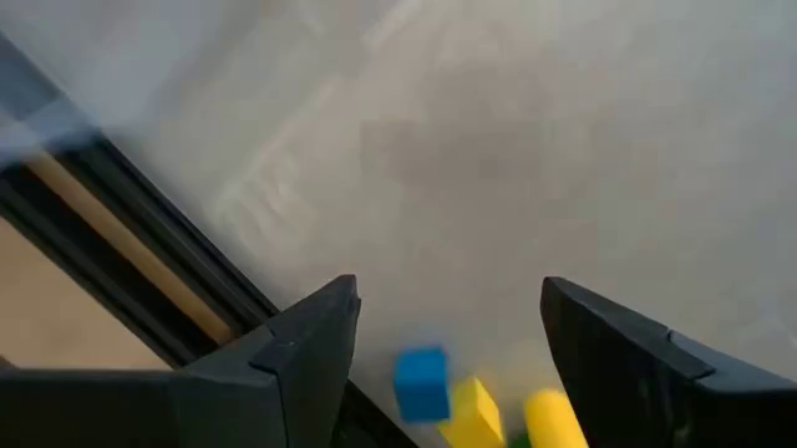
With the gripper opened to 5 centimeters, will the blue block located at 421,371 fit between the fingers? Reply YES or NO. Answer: YES.
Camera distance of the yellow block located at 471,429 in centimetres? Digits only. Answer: 23.6
